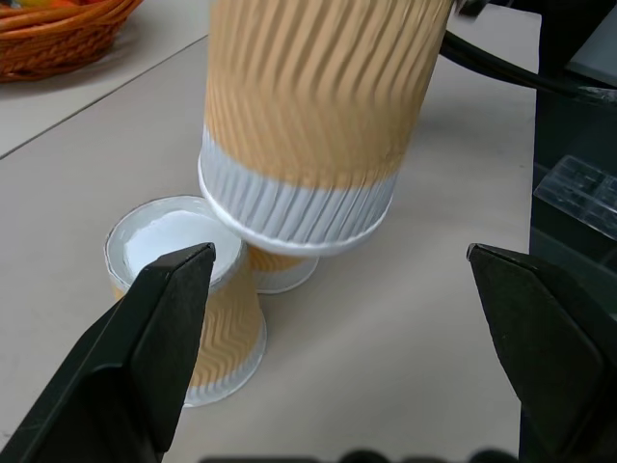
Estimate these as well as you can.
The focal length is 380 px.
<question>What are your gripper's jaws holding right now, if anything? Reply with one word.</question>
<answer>Nothing</answer>
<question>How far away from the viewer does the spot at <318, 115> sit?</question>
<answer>9.9 centimetres</answer>
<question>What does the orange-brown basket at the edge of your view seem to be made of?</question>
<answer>Woven wicker</answer>
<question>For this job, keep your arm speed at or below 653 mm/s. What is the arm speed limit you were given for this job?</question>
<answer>653 mm/s</answer>
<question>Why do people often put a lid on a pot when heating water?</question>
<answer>A lid traps heat and steam, so the water boils faster.</answer>
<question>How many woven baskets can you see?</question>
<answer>Just one</answer>
